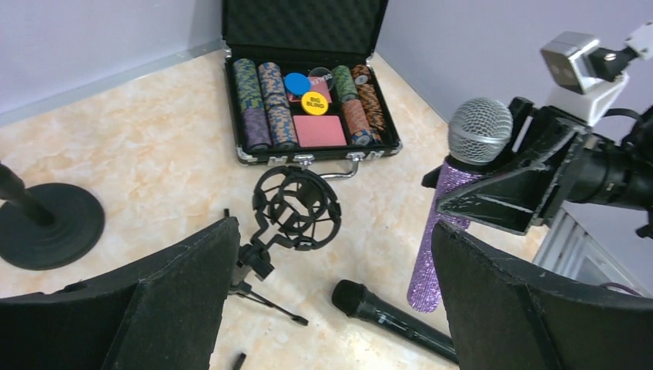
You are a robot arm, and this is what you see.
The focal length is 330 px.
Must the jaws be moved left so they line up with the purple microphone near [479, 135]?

no

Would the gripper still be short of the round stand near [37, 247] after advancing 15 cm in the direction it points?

no

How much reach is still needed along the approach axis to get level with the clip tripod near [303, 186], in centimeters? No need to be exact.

about 15 cm

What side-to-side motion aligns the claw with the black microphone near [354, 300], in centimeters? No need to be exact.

3 cm to the right

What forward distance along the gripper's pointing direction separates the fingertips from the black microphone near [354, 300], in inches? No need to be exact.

about 4 in

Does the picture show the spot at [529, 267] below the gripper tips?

yes

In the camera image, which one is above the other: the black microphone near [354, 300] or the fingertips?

the fingertips

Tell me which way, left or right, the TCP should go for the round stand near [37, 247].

left

